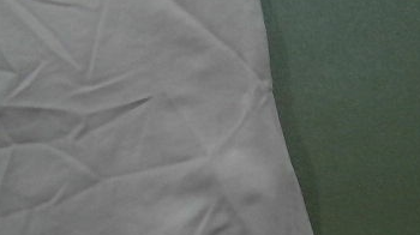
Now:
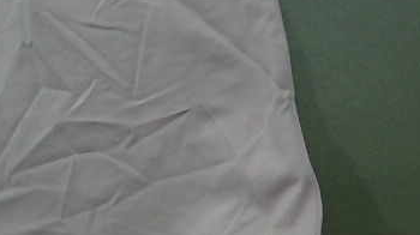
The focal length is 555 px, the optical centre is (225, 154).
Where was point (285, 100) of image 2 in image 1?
[264, 91]
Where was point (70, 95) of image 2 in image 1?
[13, 77]
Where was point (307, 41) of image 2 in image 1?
[288, 26]
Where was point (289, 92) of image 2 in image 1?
[268, 83]
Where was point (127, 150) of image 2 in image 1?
[76, 142]
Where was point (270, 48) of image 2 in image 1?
[246, 32]
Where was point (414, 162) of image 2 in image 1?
[406, 165]
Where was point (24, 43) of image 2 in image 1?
out of view
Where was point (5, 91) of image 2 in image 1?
out of view
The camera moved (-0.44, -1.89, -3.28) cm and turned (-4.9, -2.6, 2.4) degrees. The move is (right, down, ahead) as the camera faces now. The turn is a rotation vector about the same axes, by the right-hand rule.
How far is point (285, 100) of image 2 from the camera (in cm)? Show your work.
In image 1: (264, 91)
Lens distortion: small
With the camera's turn undone = (264, 91) rotated by (4.9, 2.6, -2.4) degrees = (286, 40)
Disparity in y = 40 − 100 = -60 px
Pixels from centre = 40 − 154 = -114 px
Depth = (focal length × move down − pixels from centre × move ahead) ÷ disparity = (555 × (-1.89) − (-114) × (-3.28)) ÷ (-60) = (-1048.95 − 373.92) ÷ (-60) = -1422.87 ÷ (-60) = 23.7 cm
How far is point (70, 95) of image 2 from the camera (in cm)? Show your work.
In image 1: (13, 77)
Lens distortion: small
With the camera's turn undone = (13, 77) rotated by (4.9, 2.6, -2.4) degrees = (34, 38)
Disparity in y = 38 − 95 = -57 px
Pixels from centre = 38 − 154 = -116 px
Depth = (focal length × move down − pixels from centre × move ahead) ÷ disparity = (555 × (-1.89) − (-116) × (-3.28)) ÷ (-57) = (-1048.95 − 380.48) ÷ (-57) = -1429.43 ÷ (-57) = 25.1 cm
